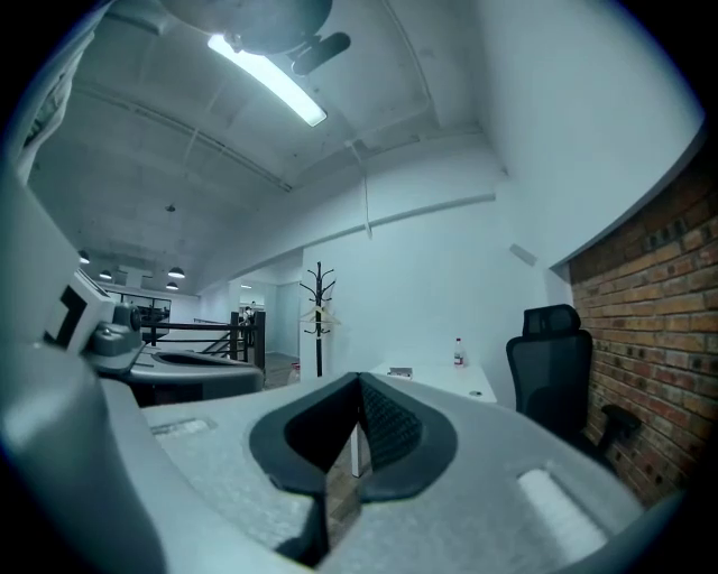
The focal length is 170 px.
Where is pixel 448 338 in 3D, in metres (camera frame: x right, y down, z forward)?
(0.721, 0.433, 1.242)

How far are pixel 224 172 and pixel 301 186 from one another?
5.086 ft

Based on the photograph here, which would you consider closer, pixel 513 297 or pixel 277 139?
pixel 513 297

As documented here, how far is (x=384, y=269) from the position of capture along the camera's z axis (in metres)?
1.676

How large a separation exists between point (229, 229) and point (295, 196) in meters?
3.011

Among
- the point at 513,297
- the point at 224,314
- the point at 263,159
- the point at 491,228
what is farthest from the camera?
the point at 224,314

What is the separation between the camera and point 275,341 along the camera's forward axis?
15.609 feet

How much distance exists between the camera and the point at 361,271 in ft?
5.955

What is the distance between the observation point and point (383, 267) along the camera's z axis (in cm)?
168.5

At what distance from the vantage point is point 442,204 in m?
1.408

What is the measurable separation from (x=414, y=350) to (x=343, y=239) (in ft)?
4.815

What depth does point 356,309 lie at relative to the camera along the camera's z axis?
176.5 cm

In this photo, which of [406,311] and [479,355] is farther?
[406,311]

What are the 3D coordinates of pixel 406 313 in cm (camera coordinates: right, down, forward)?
(43.0, 26.0, 147.2)

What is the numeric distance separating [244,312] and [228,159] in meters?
4.301

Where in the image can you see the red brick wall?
(661, 314)

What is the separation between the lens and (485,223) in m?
1.219

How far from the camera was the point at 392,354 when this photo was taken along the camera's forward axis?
4.791 ft
